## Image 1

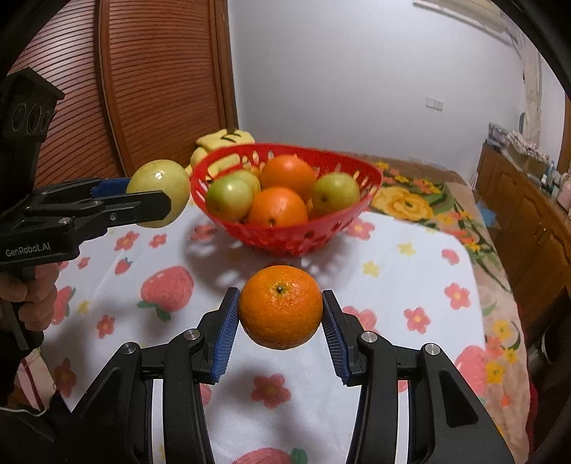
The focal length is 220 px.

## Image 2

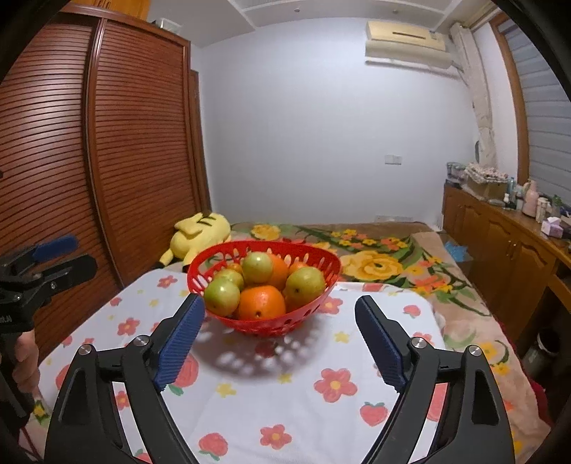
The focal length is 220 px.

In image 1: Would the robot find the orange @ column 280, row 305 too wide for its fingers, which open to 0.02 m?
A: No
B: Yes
B
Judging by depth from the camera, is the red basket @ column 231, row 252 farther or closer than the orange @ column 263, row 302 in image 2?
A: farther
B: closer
A
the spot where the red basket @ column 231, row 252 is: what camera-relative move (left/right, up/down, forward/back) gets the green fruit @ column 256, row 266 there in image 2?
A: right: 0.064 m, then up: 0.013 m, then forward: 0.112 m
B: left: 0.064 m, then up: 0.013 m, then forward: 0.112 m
B
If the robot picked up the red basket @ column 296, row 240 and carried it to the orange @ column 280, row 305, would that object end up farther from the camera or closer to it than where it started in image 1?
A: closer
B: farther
A
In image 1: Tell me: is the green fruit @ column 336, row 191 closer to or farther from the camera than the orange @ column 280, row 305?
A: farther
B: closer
A
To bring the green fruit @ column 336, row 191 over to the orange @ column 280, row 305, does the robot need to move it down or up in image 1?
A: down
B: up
A
